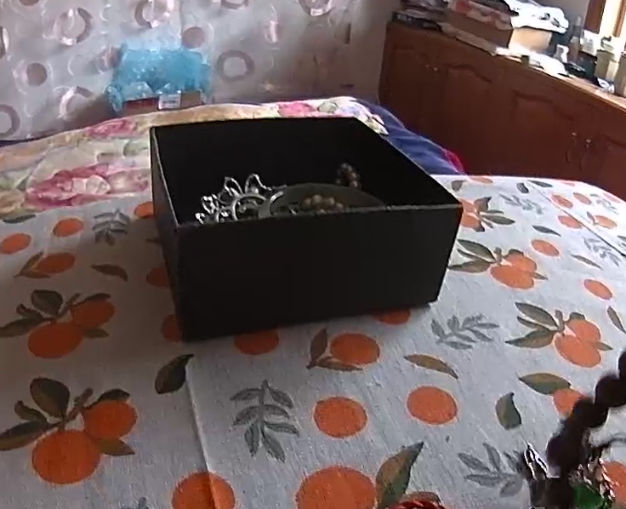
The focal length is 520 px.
> Depth check: is the spot at pixel 130,313 in front of the spot at pixel 190,128 from the camera's point of view? (yes/no)
Yes.
> Can you tell if the spot at pixel 625,199 is more than 310 cm away from the camera? (yes/no)
No.
> How much distance separates the camera from the spot at pixel 454,88? Report lengths in centimetres. Round it.
189 cm.
